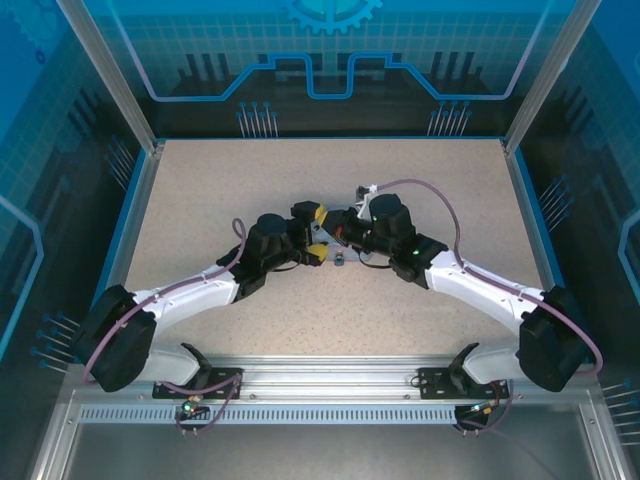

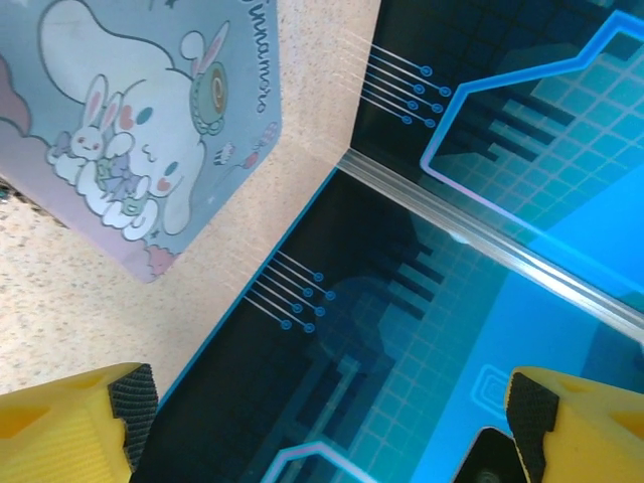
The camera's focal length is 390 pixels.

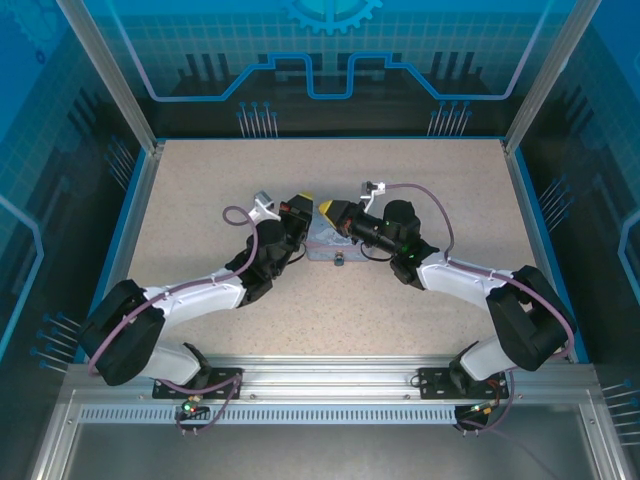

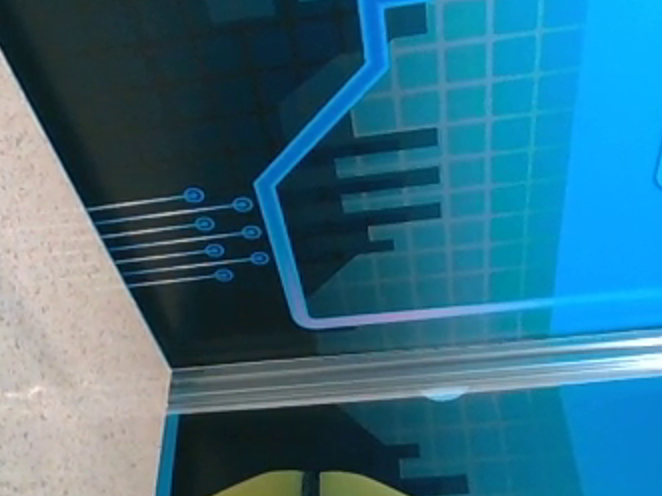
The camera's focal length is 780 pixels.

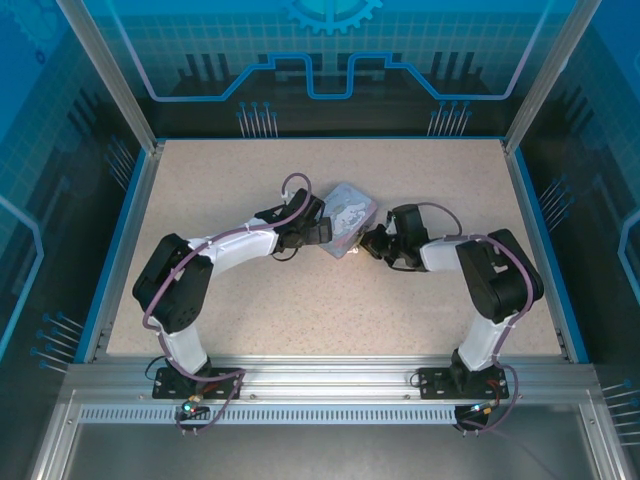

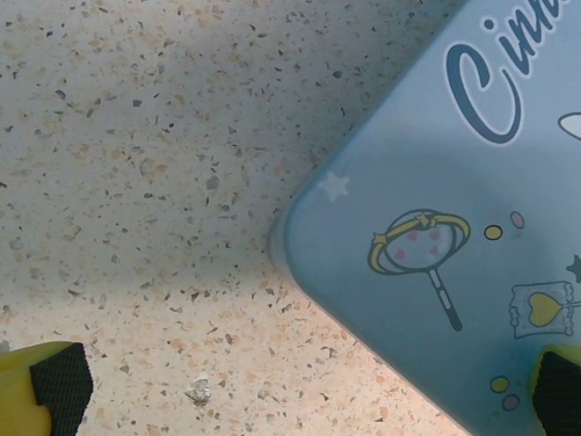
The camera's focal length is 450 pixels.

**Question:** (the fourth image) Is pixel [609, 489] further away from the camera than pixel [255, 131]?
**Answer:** Yes.

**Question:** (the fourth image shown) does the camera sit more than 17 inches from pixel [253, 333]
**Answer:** Yes.

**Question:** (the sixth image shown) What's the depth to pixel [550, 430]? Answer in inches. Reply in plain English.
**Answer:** Roughly 3.5 inches.

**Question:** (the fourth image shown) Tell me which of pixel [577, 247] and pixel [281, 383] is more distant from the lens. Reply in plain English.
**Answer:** I think pixel [281, 383].

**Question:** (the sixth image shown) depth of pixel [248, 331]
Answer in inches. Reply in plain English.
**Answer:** Its depth is about 6.2 inches.

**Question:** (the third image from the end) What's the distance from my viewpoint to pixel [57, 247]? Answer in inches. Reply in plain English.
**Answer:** It's about 22.8 inches away.

